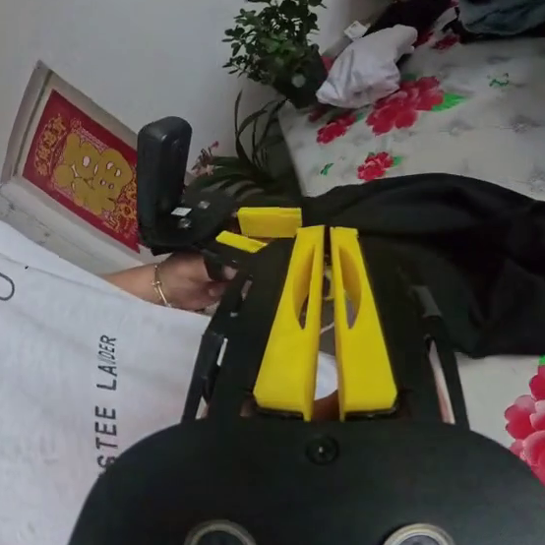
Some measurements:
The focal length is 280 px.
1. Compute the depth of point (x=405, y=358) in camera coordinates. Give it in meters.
0.066
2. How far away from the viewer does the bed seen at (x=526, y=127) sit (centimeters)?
25.6
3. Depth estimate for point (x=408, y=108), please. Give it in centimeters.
47.2
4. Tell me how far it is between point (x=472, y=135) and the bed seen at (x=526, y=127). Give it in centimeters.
9.2
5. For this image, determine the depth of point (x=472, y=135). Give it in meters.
0.331
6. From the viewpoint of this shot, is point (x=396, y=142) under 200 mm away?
no
